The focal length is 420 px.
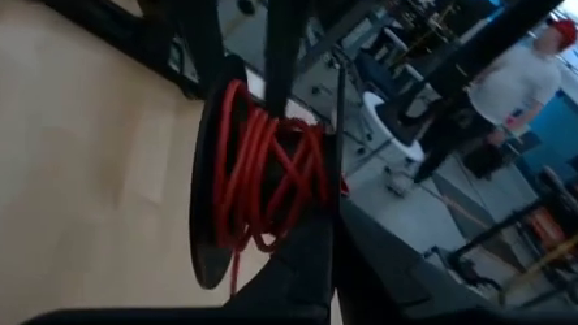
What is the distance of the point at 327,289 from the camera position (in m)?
0.064

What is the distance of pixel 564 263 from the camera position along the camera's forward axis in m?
2.424

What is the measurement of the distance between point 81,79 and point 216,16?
398mm

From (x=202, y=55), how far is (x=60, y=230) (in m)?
0.279

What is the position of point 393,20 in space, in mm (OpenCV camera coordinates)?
(911, -1241, 3623)

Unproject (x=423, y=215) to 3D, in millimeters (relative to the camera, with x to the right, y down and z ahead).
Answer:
(1089, 424, 3419)

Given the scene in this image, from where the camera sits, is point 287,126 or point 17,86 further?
point 17,86

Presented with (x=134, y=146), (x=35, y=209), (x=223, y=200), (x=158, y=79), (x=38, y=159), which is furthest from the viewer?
(x=158, y=79)

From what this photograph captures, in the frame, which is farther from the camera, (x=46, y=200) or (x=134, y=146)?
(x=134, y=146)

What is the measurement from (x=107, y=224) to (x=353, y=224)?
0.350m

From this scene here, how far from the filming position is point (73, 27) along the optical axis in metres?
0.520

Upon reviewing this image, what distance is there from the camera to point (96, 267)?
35.6 centimetres

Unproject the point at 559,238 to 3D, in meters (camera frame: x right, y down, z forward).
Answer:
(1.554, 0.438, 2.413)

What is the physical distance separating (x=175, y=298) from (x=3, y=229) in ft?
0.500

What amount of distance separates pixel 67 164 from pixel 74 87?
11.1cm

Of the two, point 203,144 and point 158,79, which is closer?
point 203,144

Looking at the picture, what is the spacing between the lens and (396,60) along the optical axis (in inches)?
135.00

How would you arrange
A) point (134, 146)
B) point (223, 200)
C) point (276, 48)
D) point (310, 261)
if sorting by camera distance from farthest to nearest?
point (134, 146)
point (276, 48)
point (223, 200)
point (310, 261)

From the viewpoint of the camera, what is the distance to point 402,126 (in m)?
1.890

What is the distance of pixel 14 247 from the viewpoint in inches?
12.52

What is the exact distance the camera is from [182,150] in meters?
0.531

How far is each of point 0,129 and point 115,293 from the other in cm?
17.5

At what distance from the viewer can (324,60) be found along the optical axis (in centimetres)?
380.4
